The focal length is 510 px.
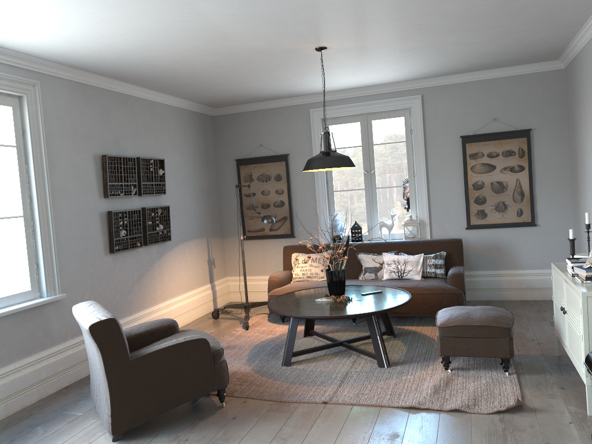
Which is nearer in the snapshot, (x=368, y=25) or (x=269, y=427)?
(x=269, y=427)

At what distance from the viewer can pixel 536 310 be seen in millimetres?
5599

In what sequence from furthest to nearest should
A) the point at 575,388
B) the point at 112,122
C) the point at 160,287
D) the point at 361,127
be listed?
the point at 361,127 > the point at 160,287 > the point at 112,122 > the point at 575,388

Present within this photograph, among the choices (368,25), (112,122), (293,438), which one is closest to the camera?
(293,438)

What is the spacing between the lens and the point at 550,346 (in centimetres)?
439

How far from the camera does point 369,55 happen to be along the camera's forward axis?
4.94 m

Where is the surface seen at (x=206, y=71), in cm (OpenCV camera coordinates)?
(-89, -145, 508)

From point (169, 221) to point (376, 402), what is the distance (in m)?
3.38

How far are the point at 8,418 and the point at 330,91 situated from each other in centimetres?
491

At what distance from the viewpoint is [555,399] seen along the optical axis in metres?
3.36

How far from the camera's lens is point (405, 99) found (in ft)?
20.9

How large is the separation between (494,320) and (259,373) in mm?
1893

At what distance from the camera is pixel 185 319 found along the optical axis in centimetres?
616

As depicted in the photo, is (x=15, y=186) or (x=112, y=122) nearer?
(x=15, y=186)

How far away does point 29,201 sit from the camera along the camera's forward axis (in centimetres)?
420

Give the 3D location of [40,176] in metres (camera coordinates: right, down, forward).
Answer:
(-2.10, -0.35, 4.22)

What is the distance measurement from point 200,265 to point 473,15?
4345mm

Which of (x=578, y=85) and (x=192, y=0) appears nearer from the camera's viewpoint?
(x=192, y=0)

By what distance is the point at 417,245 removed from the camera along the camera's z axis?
5.88 metres

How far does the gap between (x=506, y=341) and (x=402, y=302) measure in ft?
2.94

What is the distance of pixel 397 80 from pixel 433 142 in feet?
2.89

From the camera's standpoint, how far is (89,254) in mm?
4736

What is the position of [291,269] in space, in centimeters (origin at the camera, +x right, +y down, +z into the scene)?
(-6, 62, 635)
